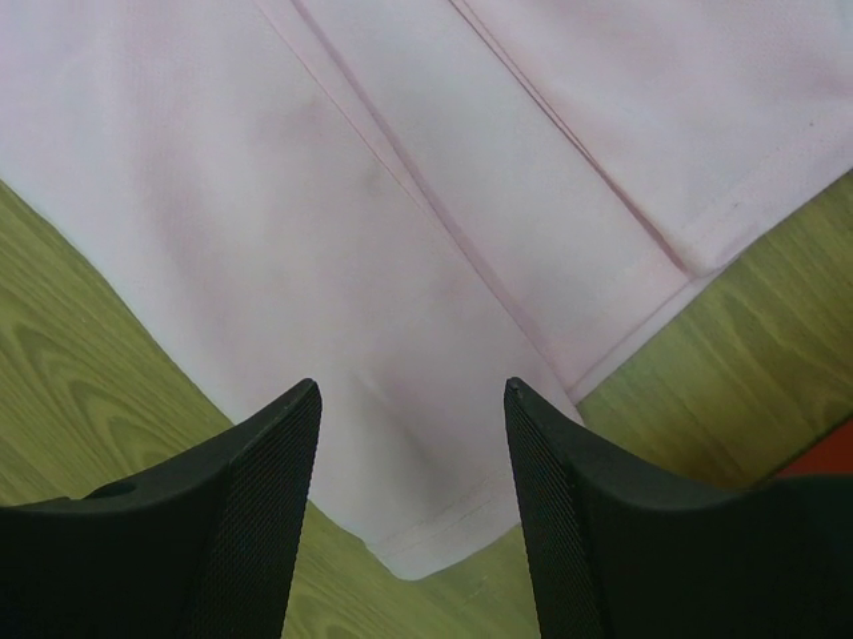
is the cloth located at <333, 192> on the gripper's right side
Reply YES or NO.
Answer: NO
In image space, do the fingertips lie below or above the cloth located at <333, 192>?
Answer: below
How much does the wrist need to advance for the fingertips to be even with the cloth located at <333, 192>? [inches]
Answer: 2.7
